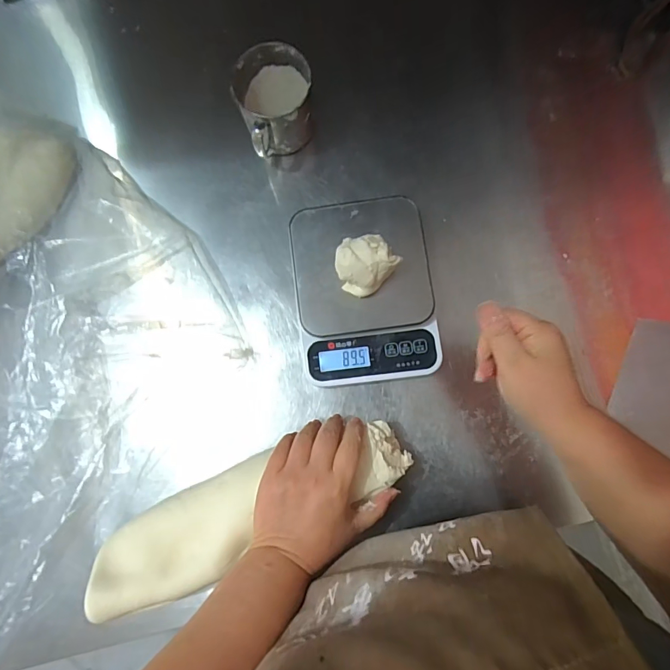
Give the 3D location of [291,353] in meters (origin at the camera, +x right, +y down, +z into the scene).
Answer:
(-0.049, 0.021, 0.480)

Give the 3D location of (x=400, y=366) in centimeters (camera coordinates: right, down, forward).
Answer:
(6.8, 3.3, 44.9)

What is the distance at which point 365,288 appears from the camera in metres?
0.43

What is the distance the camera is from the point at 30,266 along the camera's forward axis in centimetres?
41.6

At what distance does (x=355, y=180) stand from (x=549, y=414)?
13.02 inches

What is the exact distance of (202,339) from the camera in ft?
1.58

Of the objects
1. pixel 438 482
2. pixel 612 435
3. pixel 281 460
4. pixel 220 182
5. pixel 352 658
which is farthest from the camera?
pixel 220 182

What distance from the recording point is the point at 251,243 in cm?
49.8

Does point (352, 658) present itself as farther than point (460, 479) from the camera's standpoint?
No

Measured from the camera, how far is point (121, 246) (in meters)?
0.50

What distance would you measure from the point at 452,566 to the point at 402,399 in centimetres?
22.3

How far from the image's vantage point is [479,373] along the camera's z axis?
0.36m

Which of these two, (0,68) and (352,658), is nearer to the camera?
(352,658)

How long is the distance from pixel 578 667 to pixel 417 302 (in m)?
0.33

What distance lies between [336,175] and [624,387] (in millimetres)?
399

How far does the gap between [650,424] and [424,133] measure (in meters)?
0.41

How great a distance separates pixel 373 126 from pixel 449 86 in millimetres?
99

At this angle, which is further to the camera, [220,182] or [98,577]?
[220,182]

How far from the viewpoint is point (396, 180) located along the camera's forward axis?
500 mm

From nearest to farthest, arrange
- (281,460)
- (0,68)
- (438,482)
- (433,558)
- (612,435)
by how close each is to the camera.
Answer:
(433,558) < (612,435) < (281,460) < (438,482) < (0,68)

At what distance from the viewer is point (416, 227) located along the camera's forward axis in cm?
45.2

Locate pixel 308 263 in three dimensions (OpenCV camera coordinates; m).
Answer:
(-0.028, -0.075, 0.451)

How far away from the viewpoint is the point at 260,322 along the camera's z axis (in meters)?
0.48
